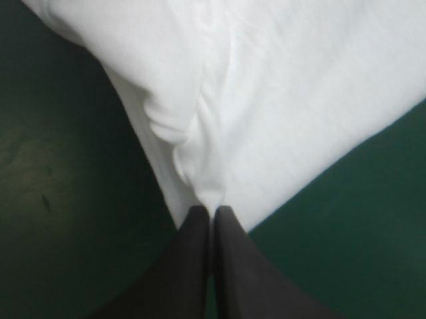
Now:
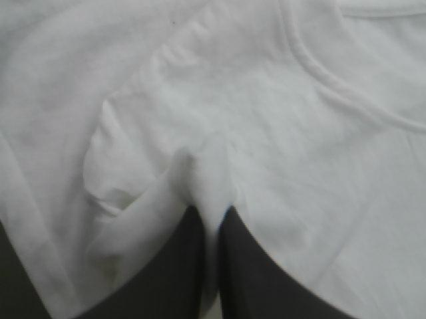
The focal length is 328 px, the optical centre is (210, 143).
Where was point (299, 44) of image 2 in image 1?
out of view
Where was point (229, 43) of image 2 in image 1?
out of view
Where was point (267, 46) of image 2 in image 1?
out of view
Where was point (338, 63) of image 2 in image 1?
out of view
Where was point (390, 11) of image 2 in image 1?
out of view
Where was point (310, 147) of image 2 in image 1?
out of view
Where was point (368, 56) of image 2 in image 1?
out of view
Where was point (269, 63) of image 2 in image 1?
out of view
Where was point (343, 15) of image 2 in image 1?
out of view
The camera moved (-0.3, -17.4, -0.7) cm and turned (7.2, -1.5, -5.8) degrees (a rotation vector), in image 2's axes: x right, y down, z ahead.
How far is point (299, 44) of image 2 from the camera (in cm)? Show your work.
In image 1: out of view, so can't triangulate
Depth ~ 14.2 cm
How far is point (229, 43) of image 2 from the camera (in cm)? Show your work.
In image 1: out of view, so can't triangulate
Depth ~ 13.9 cm
